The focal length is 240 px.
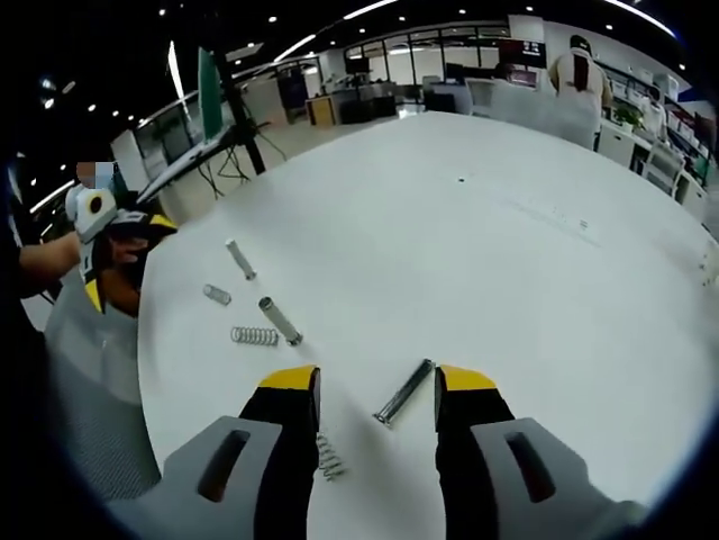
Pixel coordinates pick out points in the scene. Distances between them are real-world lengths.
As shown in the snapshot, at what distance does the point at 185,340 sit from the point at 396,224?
0.309 meters

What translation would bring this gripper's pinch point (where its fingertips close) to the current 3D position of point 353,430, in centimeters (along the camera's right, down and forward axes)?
(-1.6, 5.6, 1.6)

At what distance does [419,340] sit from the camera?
0.186 meters

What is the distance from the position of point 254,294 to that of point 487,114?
1.057 meters

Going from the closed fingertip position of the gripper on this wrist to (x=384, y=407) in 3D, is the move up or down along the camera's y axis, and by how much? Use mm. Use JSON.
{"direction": "down", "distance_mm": 38}

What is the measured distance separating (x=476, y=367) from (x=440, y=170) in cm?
36.0

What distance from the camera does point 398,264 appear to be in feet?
0.824

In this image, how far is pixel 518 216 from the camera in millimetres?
278

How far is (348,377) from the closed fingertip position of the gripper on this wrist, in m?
0.057

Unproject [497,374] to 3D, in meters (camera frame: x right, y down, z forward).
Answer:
(0.098, 0.083, 0.150)

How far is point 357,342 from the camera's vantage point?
194 mm

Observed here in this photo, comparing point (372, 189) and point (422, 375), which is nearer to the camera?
point (422, 375)

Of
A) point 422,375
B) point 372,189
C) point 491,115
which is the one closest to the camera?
point 422,375

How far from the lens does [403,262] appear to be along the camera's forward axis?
0.829 ft

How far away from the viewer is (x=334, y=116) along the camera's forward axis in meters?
4.425

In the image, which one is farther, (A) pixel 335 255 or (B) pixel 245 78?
(B) pixel 245 78

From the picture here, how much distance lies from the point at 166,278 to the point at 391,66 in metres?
6.308

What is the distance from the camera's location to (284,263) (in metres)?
0.286

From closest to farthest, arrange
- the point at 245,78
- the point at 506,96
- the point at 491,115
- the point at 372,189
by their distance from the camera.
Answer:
the point at 372,189 → the point at 506,96 → the point at 491,115 → the point at 245,78

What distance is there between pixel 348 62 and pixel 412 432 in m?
5.503

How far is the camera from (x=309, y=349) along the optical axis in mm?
196

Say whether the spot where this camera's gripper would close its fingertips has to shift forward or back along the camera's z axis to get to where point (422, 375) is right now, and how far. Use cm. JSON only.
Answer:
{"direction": "forward", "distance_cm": 3.3}

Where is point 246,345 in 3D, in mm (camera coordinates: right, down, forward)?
(-122, 80, 205)

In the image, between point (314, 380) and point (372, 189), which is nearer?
point (314, 380)

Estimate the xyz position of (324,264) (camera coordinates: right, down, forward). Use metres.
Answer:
(-0.052, -0.001, 0.271)

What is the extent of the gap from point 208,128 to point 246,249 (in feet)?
1.123

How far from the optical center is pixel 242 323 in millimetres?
227
